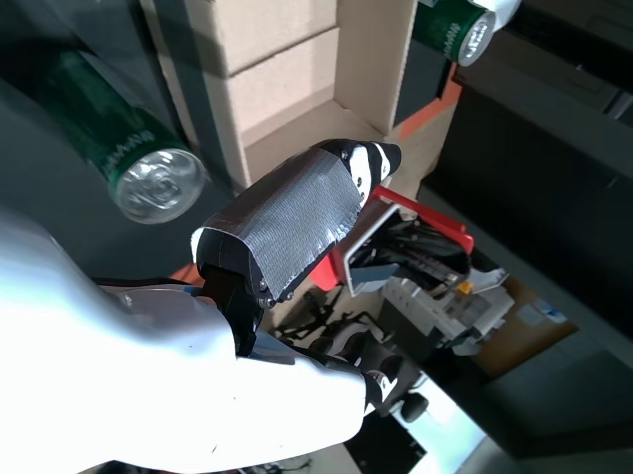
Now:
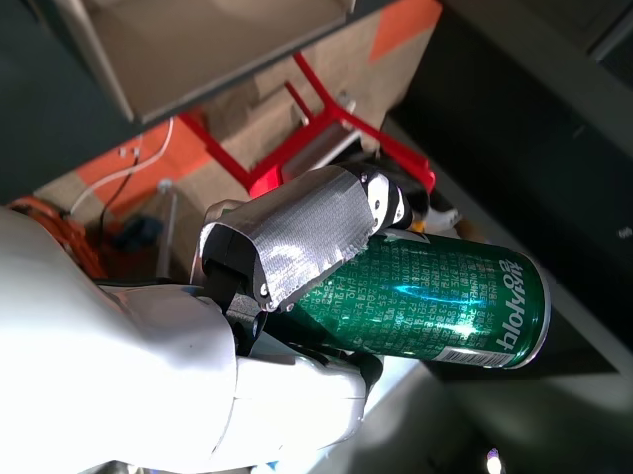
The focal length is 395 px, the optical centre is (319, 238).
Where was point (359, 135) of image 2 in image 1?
[398, 207]
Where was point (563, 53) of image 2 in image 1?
[582, 115]
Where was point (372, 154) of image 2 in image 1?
[411, 223]
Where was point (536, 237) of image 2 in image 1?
[590, 289]
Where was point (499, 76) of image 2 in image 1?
[524, 140]
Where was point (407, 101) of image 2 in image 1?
[439, 169]
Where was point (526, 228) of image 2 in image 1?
[577, 281]
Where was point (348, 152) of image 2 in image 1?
[388, 225]
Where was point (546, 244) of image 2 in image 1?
[602, 296]
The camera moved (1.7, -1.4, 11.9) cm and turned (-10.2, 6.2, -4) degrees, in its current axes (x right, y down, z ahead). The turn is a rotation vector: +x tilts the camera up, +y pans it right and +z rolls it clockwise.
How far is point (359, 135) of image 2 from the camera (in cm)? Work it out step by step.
Match in image 1: (398, 207)
Lens distortion: small
With the camera's turn undone = (398, 207) rotated by (10.2, -6.2, 4) degrees = (360, 140)
Parallax in y = 140 - 135 = 5 px, too small to triangulate
Estimated depth ≈ 121.4 cm
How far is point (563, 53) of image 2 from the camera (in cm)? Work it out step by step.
Match in image 1: (582, 115)
Lens distortion: small
With the camera's turn undone = (582, 115) rotated by (10.2, -6.2, 4) degrees = (550, 62)
Parallax in x = 550 - 563 = -13 px
Pixels from centre = 550 - 319 = 231 px
Depth = (focal length × move right - pixels from centre × move ahead) / parallax = (395 × 1.7 - 231 × 11.9) / (-13) = (671.5 - 2748.9) / (-13) = -2077.4 / (-13) = 159.8 cm
